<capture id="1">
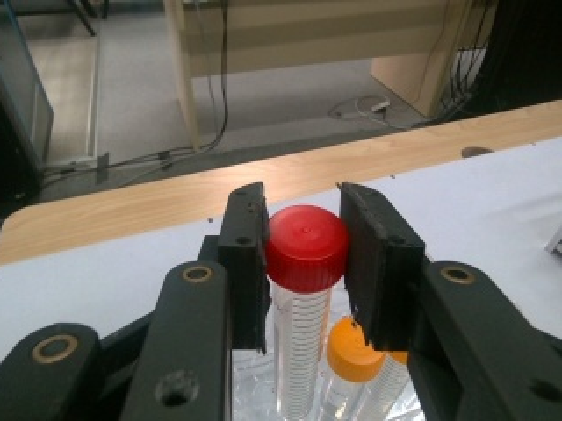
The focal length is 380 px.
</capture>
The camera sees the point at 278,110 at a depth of 1.9 m.
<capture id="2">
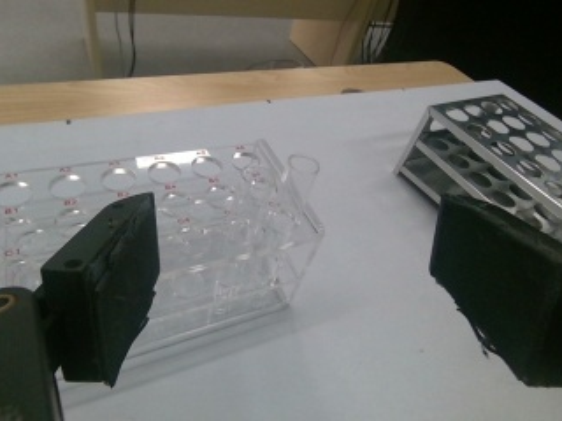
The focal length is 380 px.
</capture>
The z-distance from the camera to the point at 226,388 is 0.2 m.
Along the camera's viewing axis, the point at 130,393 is 0.2 m out.
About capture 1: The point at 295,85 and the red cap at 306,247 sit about 2.2 m from each other.
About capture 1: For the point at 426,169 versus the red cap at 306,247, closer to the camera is the red cap at 306,247.
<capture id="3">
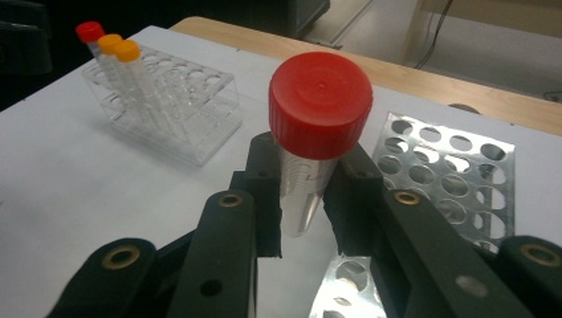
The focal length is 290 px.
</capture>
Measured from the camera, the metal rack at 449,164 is 0.2 m away.
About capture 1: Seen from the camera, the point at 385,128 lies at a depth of 1.8 m.
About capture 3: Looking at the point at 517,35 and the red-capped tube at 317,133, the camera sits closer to the red-capped tube at 317,133.
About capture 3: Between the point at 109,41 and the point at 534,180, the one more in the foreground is the point at 109,41.
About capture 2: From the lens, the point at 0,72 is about 1.5 m away.
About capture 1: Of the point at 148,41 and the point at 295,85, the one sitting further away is the point at 148,41.
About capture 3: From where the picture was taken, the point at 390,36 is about 1.9 m away.
